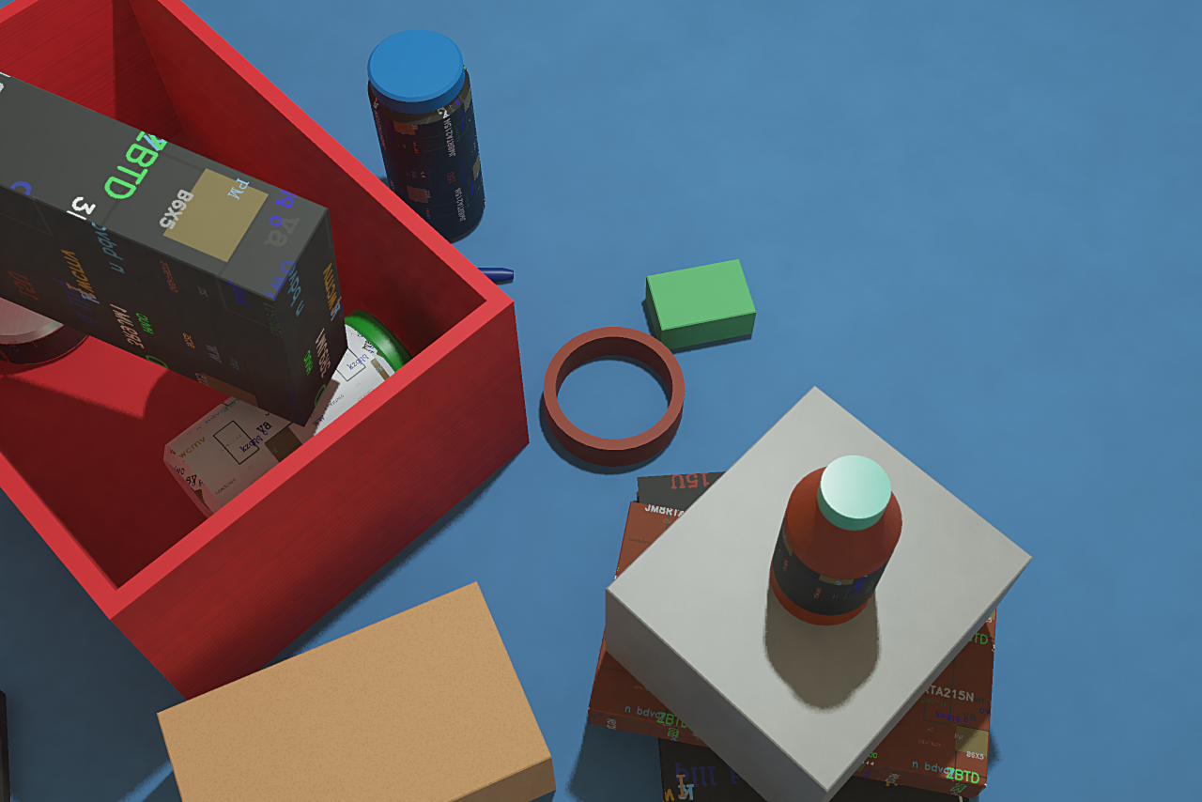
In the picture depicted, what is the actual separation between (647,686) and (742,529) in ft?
0.383

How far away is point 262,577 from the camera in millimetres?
730

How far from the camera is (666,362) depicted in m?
0.880

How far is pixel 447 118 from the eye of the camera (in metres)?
0.846

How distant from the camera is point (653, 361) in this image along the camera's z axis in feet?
2.944

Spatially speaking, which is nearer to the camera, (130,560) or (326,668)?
(326,668)

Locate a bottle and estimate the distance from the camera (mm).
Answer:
(835,541), 592 mm

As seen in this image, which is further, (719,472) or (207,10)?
(207,10)

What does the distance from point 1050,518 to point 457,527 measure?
1.228 feet

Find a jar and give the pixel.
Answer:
[427, 129]

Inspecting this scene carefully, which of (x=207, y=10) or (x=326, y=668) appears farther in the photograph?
(x=207, y=10)

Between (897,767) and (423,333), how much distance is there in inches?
15.32

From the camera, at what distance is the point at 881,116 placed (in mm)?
1010

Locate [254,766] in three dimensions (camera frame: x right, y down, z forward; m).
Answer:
(-0.181, 0.191, 0.704)

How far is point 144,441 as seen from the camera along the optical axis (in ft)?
2.879

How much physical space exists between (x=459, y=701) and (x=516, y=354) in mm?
197

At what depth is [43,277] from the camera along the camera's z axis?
712 mm

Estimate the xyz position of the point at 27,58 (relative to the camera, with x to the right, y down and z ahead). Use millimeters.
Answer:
(-366, -218, 861)

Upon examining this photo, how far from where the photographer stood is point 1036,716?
0.792 m
